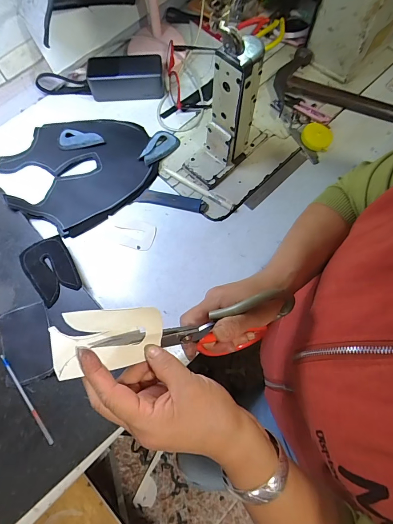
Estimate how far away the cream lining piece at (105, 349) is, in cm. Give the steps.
Edges: (51, 348), (162, 334)
Actual size ~ 8.9 cm
Apparent size = sqrt((162 - 51)**2 + (348 - 334)**2) = 112 px
Focal length ~ 320 px
Depth = focal length * actual size / apparent size = 320 * 8.9 / 112 = 25.4 cm
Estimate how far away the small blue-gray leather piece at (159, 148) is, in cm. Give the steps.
Edges: (144, 163), (174, 134)
Actual size ~ 6.9 cm
Apparent size = sqrt((174 - 144)**2 + (163 - 134)**2) = 42 px
Depth = focal length * actual size / apparent size = 320 * 6.9 / 42 = 52.6 cm
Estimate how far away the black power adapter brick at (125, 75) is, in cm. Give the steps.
Edges: (86, 79), (163, 75)
Actual size ~ 13.3 cm
Apparent size = sqrt((163 - 86)**2 + (79 - 75)**2) = 77 px
Depth = focal length * actual size / apparent size = 320 * 13.3 / 77 = 55.3 cm
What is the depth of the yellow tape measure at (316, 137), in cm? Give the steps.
Edges: (300, 137), (333, 137)
Actual size ~ 5.5 cm
Apparent size = 333 - 300 = 33 px
Depth = focal length * actual size / apparent size = 320 * 5.5 / 33 = 53.3 cm
